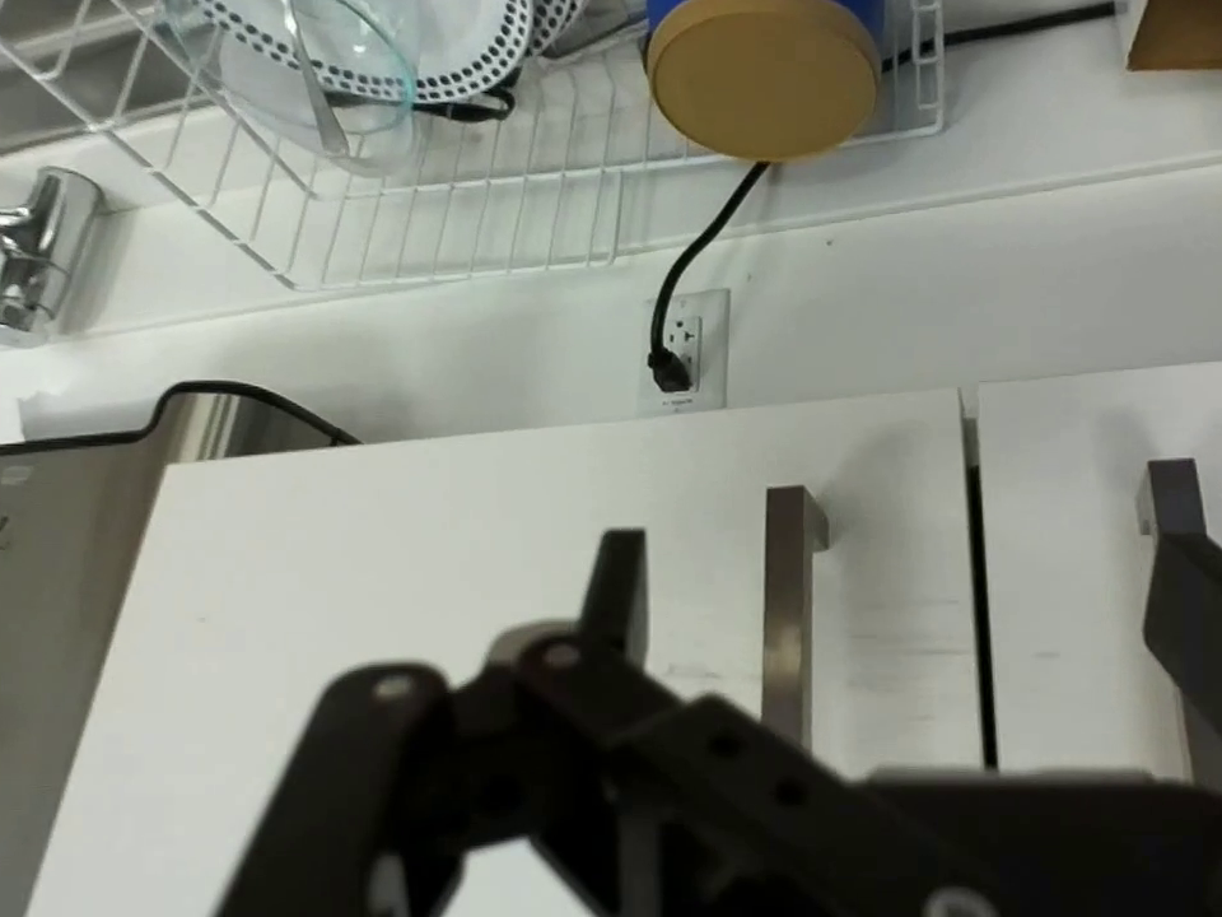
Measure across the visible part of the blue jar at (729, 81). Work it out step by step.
Physical size: about 15.0 cm
Edge pixels: (649, 81), (878, 81)
Size in pixels = 878 - 649 = 229 px
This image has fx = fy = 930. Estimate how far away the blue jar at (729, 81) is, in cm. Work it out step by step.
Distance from the camera = focal length * physical size / size in pixels = 930 * 15.0 / 229 = 60.9 cm
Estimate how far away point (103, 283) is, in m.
0.990
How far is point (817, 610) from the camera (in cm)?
30.8
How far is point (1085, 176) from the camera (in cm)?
69.0
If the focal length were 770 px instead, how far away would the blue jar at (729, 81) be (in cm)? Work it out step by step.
Distance from the camera = focal length * physical size / size in pixels = 770 * 15.0 / 229 = 50.4 cm
